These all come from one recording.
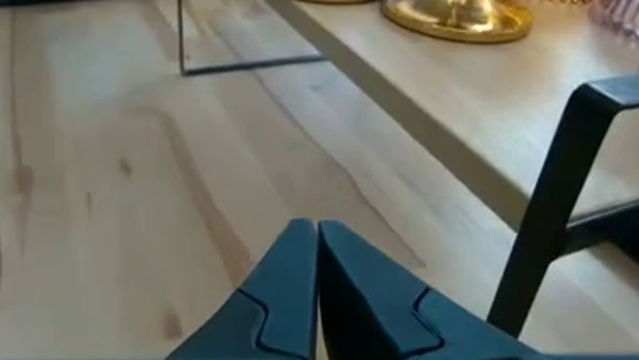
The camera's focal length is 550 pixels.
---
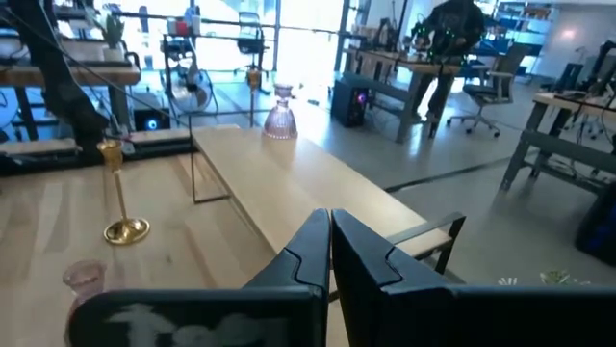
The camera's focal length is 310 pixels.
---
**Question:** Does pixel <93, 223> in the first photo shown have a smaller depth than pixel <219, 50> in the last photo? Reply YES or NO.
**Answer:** YES.

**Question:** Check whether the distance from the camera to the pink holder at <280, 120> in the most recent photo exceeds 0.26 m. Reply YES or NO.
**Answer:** YES.

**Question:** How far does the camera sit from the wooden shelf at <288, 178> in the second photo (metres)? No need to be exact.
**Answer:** 0.45

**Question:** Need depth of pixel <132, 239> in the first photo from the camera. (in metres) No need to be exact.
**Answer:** 0.32

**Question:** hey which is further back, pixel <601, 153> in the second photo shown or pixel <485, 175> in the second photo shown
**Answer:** pixel <485, 175> in the second photo shown

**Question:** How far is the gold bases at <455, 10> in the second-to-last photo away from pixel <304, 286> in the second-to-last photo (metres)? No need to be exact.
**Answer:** 0.18

